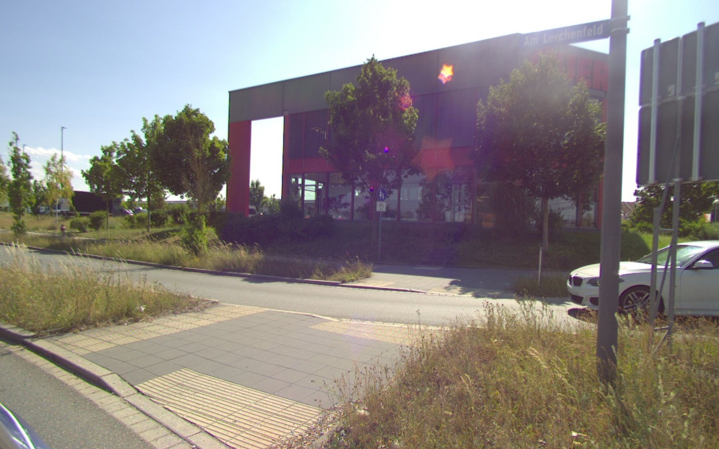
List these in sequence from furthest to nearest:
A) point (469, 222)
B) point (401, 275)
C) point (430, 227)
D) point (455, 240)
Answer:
point (469, 222), point (430, 227), point (455, 240), point (401, 275)

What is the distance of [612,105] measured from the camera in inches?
135

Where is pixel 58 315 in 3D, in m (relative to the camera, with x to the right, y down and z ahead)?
(-4.27, 1.25, 5.76)

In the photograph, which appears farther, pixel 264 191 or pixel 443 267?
pixel 264 191

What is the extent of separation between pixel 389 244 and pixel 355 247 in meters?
1.74

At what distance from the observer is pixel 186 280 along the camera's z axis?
38.2 ft

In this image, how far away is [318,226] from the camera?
22.4 meters

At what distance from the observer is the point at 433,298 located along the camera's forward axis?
9767 millimetres

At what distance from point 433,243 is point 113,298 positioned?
1580cm

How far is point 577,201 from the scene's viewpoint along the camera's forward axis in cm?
2536

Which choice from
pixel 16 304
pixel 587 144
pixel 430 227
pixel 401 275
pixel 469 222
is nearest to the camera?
pixel 16 304

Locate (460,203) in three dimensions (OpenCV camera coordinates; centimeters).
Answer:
(608, -120, 2505)

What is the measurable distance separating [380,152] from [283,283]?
1257cm

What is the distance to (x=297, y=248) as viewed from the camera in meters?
21.1

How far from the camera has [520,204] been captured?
800 inches

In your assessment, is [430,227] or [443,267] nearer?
[443,267]

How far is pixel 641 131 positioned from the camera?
4747 millimetres

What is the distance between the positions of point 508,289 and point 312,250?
11668 mm

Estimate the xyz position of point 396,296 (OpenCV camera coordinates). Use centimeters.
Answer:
(90, 167, 985)

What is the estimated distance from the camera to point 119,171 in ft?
90.1

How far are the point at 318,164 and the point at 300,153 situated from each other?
6.01 feet

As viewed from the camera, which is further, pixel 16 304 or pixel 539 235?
pixel 539 235

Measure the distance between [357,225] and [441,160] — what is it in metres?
6.47
